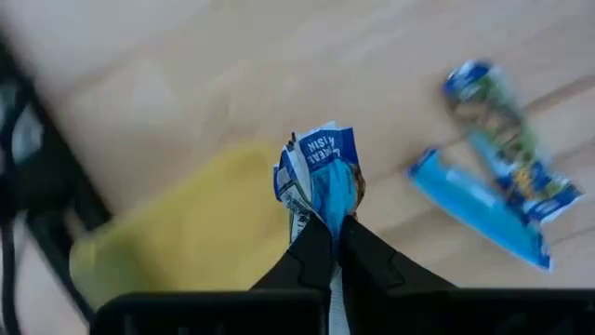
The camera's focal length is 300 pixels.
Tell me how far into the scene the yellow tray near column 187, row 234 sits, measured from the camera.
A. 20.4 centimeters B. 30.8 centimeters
B. 30.8 centimeters
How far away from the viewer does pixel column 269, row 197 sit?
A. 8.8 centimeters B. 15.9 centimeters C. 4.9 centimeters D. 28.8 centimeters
D. 28.8 centimeters
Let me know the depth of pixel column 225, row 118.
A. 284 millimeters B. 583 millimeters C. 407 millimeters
A. 284 millimeters
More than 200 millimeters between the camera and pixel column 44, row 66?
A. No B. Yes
B. Yes
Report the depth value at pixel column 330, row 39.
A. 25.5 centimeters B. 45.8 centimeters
A. 25.5 centimeters
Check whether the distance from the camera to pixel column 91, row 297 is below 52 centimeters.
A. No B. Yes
B. Yes
